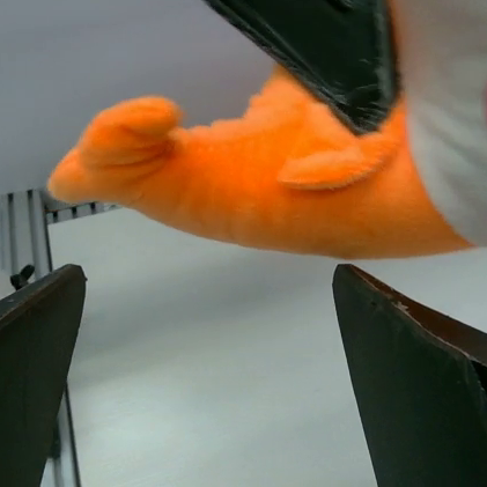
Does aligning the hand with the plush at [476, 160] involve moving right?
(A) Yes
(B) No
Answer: A
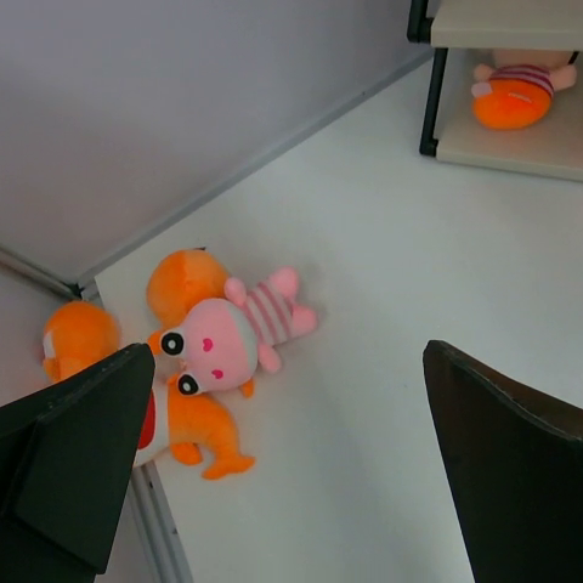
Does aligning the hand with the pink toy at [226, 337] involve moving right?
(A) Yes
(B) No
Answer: B
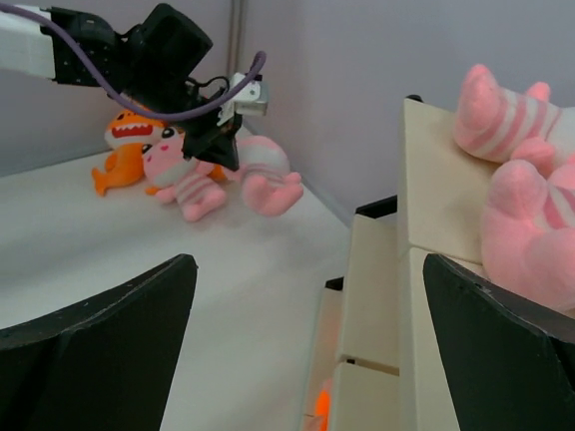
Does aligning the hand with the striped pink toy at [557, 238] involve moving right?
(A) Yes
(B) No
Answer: A
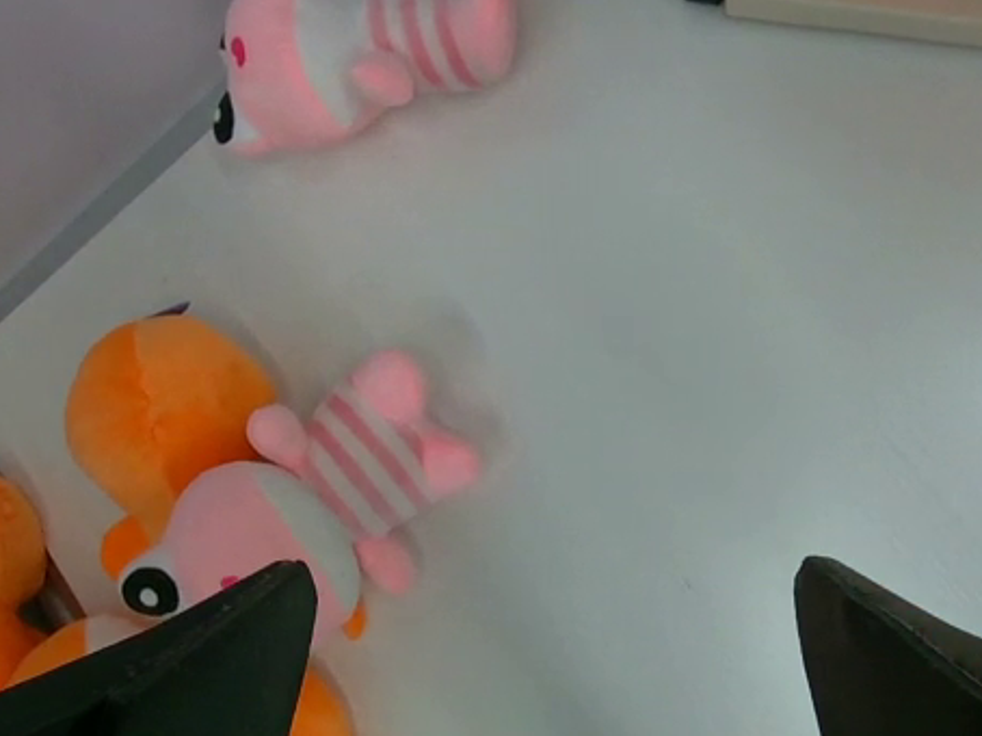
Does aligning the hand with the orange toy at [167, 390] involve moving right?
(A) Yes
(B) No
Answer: B
